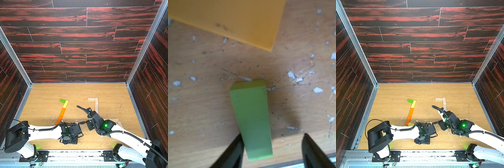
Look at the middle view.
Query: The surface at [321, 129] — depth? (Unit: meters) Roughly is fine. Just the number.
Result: 0.09
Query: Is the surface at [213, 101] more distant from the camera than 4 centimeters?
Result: yes
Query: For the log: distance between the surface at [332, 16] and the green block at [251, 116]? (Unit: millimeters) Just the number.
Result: 85
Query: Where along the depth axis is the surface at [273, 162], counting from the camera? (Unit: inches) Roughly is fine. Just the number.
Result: 5
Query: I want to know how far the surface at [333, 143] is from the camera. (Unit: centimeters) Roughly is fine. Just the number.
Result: 10
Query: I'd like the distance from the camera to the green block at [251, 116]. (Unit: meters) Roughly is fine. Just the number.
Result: 0.07
